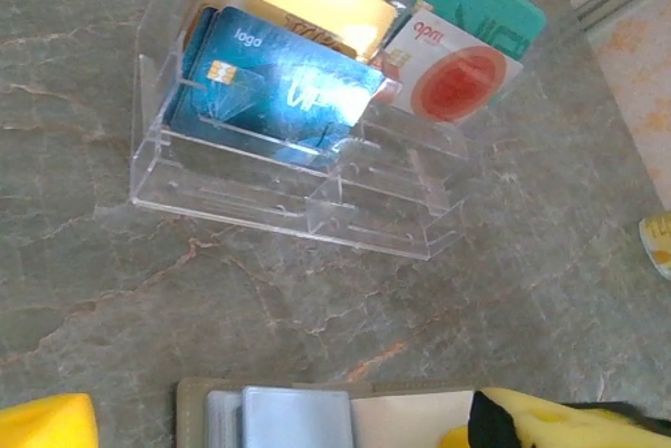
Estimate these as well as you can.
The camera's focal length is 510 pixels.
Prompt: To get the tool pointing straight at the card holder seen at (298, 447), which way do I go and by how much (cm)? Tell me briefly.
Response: The offset is 0.8 cm to the right and 10.7 cm down.

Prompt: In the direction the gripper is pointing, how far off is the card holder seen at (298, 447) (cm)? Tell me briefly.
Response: 8.6 cm ahead.

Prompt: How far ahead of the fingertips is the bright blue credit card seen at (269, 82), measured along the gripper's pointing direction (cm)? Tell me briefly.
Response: 15.9 cm or so.

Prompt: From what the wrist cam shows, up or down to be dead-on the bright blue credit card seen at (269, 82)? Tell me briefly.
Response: Up in the wrist-cam view.

